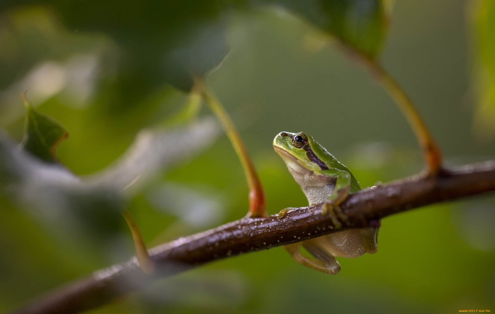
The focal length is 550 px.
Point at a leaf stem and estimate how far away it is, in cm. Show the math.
Location: (240, 153)
Edges: (200, 78), (265, 215)
Apparent size = √((265 − 200)² + (215 − 78)²) = 152 px
True size ≈ 3.3 cm
Depth = focal length × true size ÷ apparent size = 550 × 3.3 ÷ 152 = 11.9 cm
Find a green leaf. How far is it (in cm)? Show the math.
Location: (42, 134)
Edges: (23, 94), (54, 162)
Apparent size = √((54 − 23)² + (162 − 94)²) = 75 px
True size ≈ 1.6 cm
Depth = focal length × true size ÷ apparent size = 550 × 1.6 ÷ 75 = 11.7 cm
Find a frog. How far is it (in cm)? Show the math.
Location: (325, 193)
Edges: (299, 132), (339, 270)
Apparent size = √((339 − 299)² + (270 − 132)²) = 144 px
True size ≈ 3.6 cm
Depth = focal length × true size ÷ apparent size = 550 × 3.6 ÷ 144 = 13.8 cm
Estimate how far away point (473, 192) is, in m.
0.098
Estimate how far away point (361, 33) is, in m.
0.125
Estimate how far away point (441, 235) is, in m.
0.194
